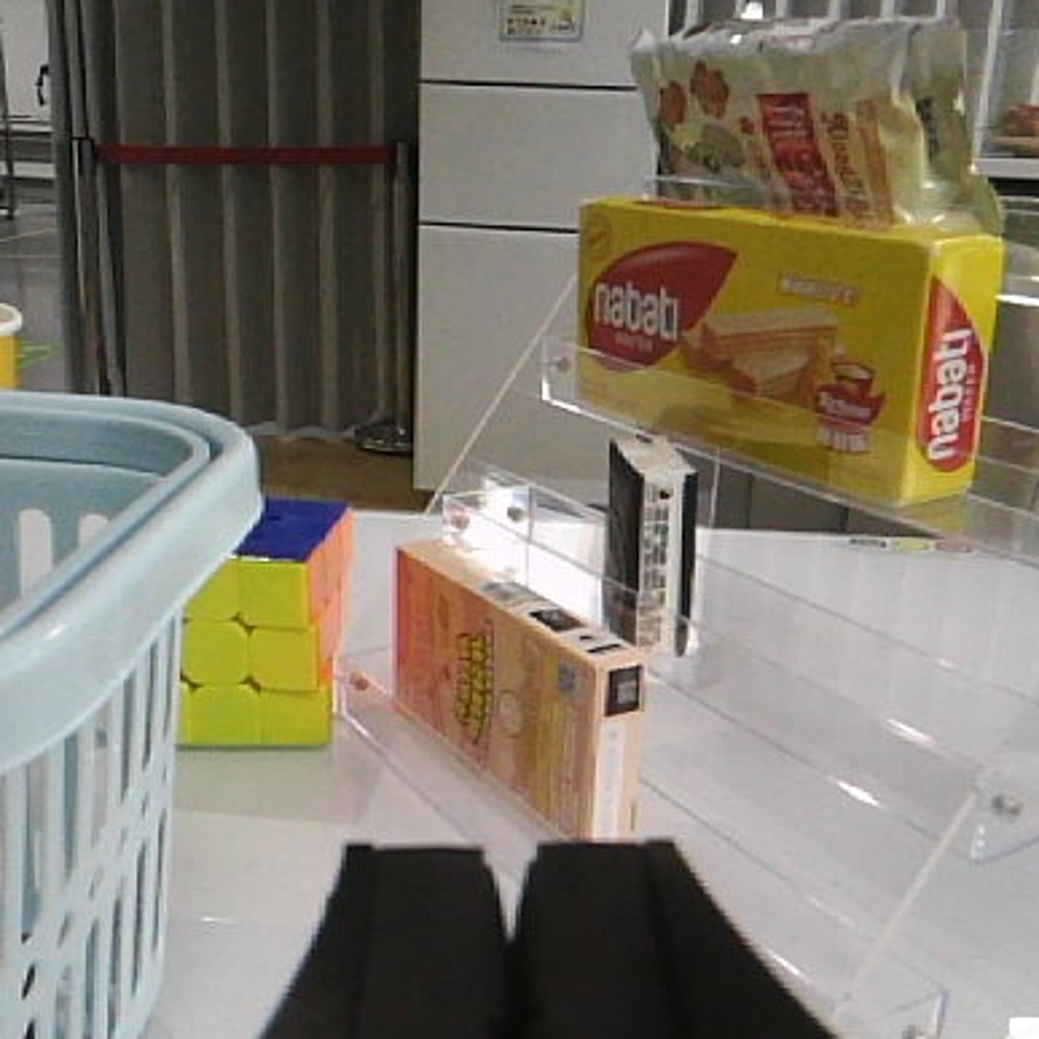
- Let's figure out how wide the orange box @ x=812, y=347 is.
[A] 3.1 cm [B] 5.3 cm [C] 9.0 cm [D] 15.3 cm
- [C] 9.0 cm
